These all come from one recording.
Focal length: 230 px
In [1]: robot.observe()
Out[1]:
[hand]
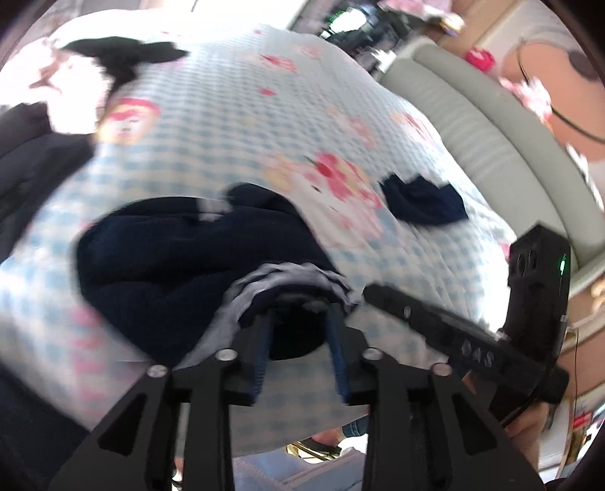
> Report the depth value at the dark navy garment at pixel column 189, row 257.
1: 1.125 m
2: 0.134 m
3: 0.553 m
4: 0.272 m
2
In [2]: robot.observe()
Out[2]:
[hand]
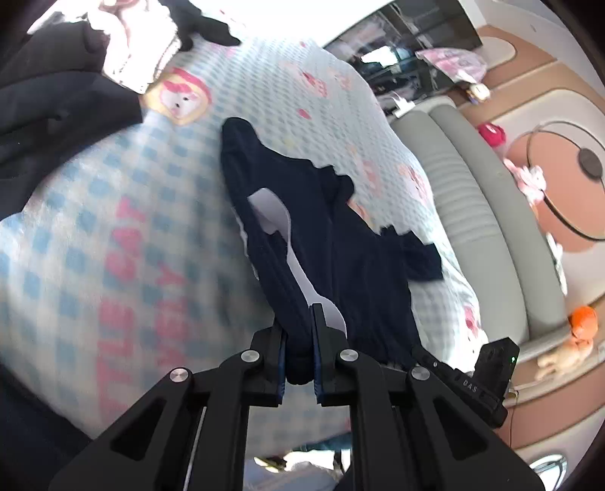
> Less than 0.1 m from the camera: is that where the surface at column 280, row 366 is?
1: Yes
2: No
1
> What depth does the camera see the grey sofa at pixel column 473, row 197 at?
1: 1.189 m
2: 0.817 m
2
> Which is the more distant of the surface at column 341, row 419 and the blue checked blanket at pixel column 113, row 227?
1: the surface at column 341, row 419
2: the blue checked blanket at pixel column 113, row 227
1
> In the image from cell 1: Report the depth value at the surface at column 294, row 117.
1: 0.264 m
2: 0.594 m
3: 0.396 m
3
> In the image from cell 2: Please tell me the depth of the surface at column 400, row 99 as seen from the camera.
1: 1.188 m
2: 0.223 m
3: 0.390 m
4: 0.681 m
1
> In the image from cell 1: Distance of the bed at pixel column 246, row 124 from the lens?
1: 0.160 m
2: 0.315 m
2
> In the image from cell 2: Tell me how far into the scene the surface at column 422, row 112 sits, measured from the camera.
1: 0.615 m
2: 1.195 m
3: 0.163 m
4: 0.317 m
2
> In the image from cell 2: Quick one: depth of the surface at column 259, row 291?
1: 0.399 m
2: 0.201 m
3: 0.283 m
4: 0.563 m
2
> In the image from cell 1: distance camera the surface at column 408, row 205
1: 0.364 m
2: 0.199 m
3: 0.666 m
1
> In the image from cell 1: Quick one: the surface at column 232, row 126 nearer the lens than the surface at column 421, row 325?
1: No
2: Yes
1
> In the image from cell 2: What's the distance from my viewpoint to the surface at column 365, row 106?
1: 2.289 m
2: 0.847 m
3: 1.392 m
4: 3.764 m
2
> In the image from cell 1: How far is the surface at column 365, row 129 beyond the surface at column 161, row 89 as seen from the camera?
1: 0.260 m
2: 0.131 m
1
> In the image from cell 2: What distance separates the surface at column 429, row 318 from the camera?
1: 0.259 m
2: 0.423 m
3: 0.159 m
2
